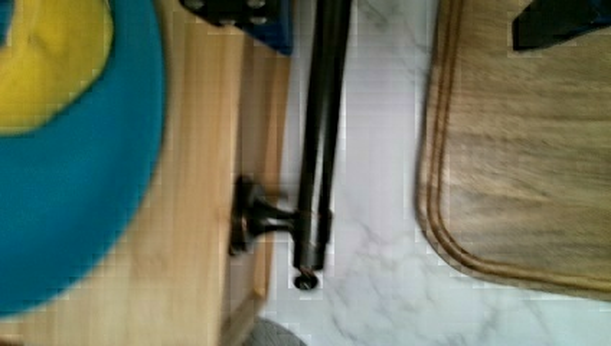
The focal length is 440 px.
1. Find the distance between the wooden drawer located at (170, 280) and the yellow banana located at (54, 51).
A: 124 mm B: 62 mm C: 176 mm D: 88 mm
A
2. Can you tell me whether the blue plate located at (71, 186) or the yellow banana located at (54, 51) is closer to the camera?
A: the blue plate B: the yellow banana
B
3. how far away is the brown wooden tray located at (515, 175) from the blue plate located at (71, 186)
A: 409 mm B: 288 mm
B
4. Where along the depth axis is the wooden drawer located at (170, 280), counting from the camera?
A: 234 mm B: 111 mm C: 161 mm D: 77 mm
A
